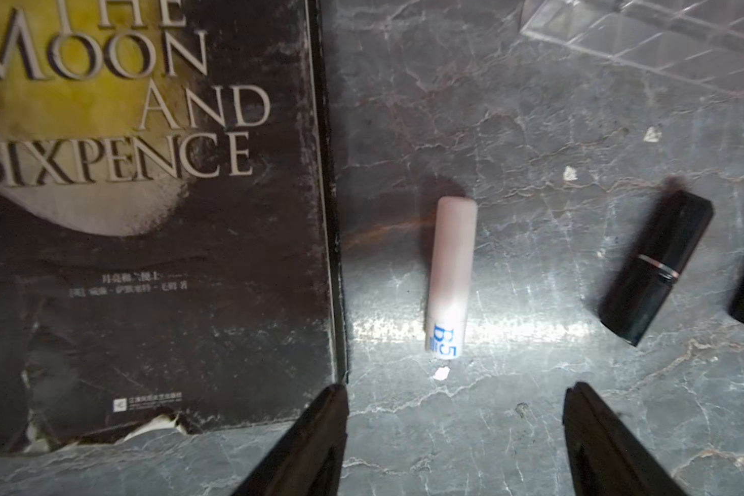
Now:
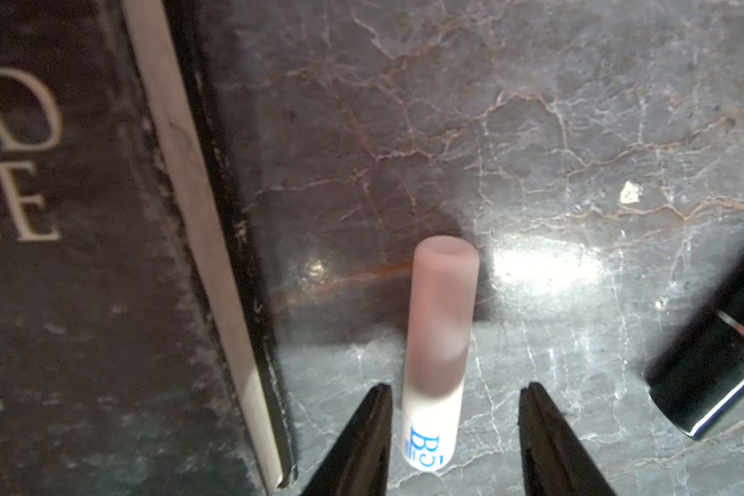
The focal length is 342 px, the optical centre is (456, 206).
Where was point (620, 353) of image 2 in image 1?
[577, 292]
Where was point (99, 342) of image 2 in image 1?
[255, 242]
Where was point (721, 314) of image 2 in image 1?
[640, 256]
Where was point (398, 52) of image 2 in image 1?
[430, 89]
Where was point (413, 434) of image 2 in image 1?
[436, 329]
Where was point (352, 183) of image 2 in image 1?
[400, 163]
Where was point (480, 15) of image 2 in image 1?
[475, 70]
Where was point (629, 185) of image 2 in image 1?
[568, 169]
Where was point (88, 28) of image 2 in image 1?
[294, 67]
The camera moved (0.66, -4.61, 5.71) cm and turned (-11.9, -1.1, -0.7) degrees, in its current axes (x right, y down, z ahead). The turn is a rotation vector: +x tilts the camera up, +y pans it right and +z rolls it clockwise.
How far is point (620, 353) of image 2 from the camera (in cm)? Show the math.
Match in image 1: (577, 292)
Lens distortion: small, but non-square pixels can throw off triangulation
Depth ≈ 12.7 cm
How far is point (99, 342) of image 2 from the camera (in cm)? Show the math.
Match in image 1: (255, 242)
Lens distortion: small, but non-square pixels can throw off triangulation
Depth ≈ 8.0 cm
